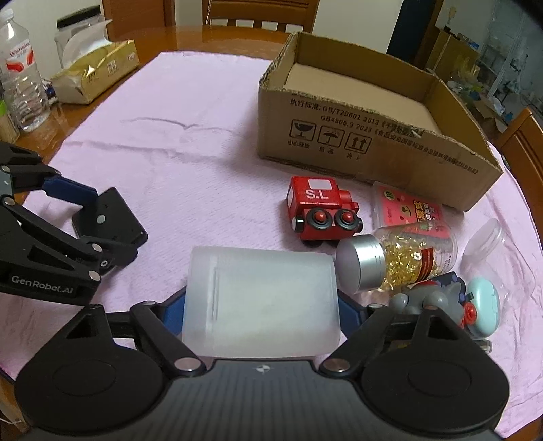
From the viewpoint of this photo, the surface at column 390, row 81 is 32.4 centimeters away.
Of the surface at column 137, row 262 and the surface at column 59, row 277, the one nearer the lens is the surface at column 59, row 277.
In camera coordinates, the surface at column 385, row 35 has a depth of 133.5 centimeters.
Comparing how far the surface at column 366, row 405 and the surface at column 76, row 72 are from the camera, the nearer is the surface at column 366, row 405.
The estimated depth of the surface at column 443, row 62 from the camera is 216.3 centimeters.
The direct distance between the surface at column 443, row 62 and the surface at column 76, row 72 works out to 391.9 centimeters.
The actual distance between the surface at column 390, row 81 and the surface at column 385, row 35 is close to 178.8 centimeters.
